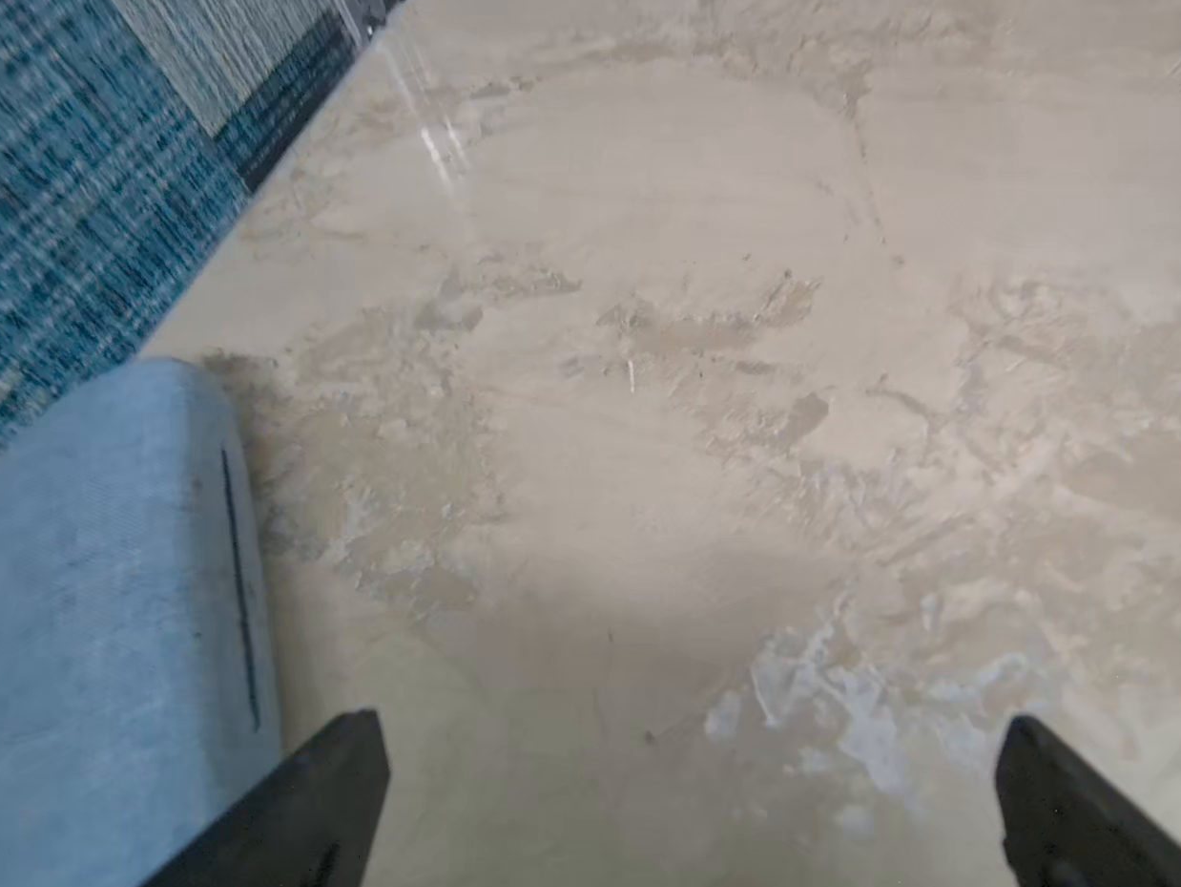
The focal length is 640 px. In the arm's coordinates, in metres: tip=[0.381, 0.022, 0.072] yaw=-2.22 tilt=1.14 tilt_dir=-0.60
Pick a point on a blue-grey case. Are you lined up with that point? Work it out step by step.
Blue-grey case: at (93, 625)
Going straight down, the gripper lands at: (708, 812)
Gap right in the picture ≈ -0.127 m
Gap up in the picture ≈ 0.030 m
Picture right, in the arm's axes = (cos(yaw), sin(yaw)) = (cos(-2.22), sin(-2.22)) = (-0.605, -0.797)
Picture up, in the arm's axes = (-sin(yaw), cos(yaw)) = (0.797, -0.605)
Move = gap right × picture right + gap up × picture up = -0.127 × (-0.605, -0.797) + 0.030 × (0.797, -0.605) = (0.101, 0.083) m
Target = tip + move = (0.381, 0.022) + (0.101, 0.083) = (0.482, 0.105) m
Length of the move = √(0.101² + 0.083²) = 0.131 m
Lined up (within 0.02 m)? 0.131 ≥ 0.02, so no
